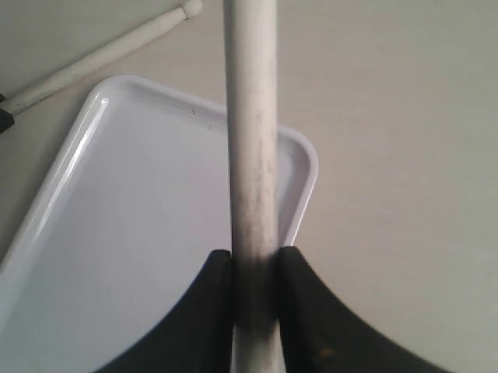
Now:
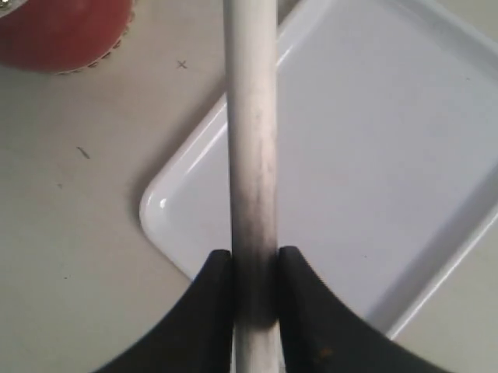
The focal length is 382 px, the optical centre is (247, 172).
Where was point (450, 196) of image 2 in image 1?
hidden
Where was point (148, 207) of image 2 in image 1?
out of view
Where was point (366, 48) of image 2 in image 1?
[147, 141]
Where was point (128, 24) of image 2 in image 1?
out of view
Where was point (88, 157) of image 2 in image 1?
out of view
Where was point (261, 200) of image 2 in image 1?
moved
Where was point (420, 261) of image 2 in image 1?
hidden
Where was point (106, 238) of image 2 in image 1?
out of view
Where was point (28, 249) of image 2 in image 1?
out of view
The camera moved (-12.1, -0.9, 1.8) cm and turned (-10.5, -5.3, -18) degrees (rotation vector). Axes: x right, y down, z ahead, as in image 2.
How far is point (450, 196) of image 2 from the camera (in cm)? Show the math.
In image 1: hidden, so can't triangulate
Depth by eye ≈ 26.9 cm
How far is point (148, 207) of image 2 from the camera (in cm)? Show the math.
In image 1: out of view, so can't triangulate
Depth by eye ≈ 29.0 cm
